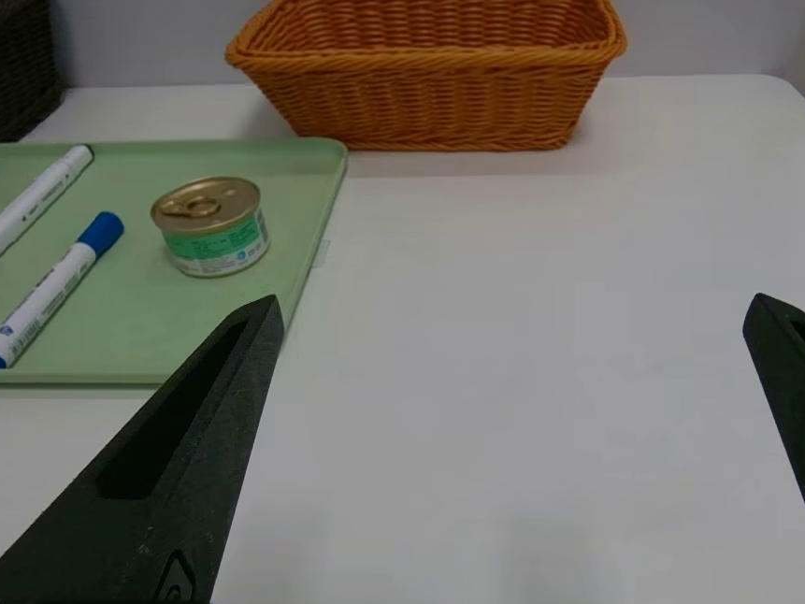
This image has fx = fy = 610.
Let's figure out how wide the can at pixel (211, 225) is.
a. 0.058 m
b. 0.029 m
a
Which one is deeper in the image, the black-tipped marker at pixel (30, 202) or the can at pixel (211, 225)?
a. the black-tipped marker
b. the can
a
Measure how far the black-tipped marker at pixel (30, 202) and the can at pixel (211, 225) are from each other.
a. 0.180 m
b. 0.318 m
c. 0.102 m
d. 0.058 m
a
